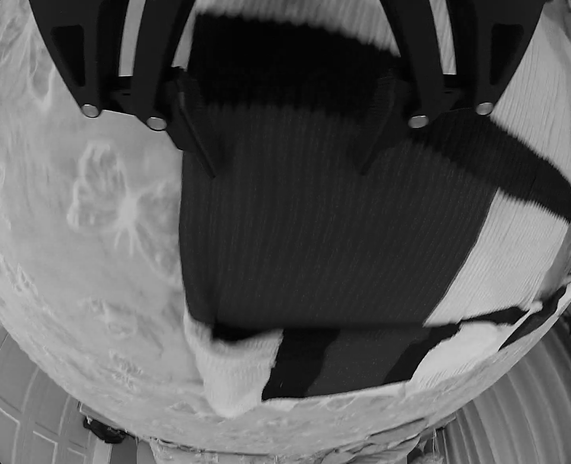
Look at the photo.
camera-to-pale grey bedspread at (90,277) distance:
16.9 centimeters
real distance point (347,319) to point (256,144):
14.9 centimeters
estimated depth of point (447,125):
10.9 centimeters
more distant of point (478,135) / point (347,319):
point (347,319)
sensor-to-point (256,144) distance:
11.4 centimeters
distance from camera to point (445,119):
10.7 centimeters
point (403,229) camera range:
14.5 centimeters
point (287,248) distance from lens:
14.7 centimeters
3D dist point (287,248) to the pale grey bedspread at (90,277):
18.2 centimeters
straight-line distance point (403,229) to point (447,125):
7.2 centimeters
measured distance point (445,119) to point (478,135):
3.2 centimeters
